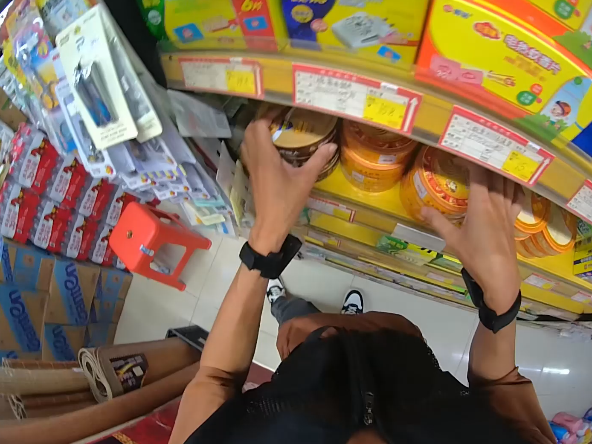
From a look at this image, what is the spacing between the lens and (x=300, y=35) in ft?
0.49

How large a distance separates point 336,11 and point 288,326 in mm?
596

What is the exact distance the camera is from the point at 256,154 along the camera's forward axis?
1.043ft

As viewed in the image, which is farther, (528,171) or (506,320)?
(506,320)

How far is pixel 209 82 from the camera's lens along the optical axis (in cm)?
20.8

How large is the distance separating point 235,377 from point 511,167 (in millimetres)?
394

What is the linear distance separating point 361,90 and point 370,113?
19mm

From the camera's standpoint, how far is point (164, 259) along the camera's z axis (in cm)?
148.6

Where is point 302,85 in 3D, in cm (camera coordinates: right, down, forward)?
(0.4, -10.3, 18.0)

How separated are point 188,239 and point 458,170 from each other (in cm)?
129.4

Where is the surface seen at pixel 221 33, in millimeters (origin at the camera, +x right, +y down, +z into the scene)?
(-61, -146, 160)

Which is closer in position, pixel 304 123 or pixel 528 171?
pixel 528 171

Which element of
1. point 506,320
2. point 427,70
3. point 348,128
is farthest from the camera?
point 348,128

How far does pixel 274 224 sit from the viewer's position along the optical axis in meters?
0.32

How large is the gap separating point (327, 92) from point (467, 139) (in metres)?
0.11

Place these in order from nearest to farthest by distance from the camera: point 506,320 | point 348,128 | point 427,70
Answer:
point 427,70 → point 506,320 → point 348,128

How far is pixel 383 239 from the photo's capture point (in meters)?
0.59

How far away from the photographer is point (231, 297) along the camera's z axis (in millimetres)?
322

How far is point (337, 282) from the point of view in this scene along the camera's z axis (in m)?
1.29

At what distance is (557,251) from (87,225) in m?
1.67

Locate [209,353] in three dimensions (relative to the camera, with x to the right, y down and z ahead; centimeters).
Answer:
(-11.9, 17.9, 31.2)

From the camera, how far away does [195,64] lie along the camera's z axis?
19.6 cm
